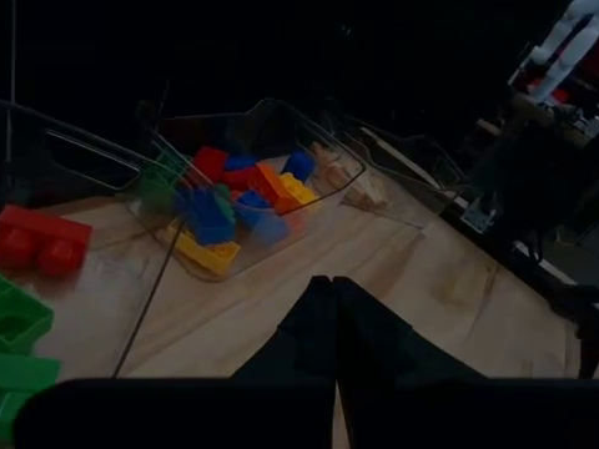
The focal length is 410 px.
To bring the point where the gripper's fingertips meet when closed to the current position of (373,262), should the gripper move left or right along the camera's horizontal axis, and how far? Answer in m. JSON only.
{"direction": "right", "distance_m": 0.095}

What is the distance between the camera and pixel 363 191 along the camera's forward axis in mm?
696

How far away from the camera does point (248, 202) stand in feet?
1.489

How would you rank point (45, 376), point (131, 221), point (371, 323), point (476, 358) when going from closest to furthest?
point (371, 323), point (45, 376), point (131, 221), point (476, 358)

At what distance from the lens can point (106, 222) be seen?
0.401 m

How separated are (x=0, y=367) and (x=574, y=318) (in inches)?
33.44

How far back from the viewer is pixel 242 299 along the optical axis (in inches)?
16.08

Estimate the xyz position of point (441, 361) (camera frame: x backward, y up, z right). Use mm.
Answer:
(-62, -21, 22)

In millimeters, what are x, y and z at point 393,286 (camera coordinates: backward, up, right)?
(-551, -84, 128)

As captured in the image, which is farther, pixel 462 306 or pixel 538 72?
pixel 538 72

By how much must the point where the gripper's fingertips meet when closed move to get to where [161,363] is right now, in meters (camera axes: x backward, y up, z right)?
(-0.207, -0.090, -0.119)

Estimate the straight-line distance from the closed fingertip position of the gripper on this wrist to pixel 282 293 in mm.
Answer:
337

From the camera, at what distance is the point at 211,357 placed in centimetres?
34.2

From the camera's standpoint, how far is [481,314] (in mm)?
598

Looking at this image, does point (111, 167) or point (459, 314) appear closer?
point (111, 167)

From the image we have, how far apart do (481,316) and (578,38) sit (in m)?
2.711

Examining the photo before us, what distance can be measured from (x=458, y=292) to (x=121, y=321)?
1.600 ft

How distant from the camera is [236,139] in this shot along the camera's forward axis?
1.794ft

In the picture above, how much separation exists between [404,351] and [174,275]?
35.6cm

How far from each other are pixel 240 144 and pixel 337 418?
37.1cm

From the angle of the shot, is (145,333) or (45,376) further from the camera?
(145,333)

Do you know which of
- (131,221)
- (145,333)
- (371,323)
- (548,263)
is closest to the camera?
(371,323)

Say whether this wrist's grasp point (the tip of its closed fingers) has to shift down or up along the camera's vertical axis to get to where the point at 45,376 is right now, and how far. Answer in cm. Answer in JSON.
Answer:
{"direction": "down", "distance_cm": 7.1}

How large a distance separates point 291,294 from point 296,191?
0.463 feet

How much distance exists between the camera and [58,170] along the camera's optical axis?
0.368m

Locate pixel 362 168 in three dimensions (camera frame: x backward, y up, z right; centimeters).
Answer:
(-74.1, 10.2, 11.5)

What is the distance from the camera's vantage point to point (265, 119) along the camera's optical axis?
1.859 feet
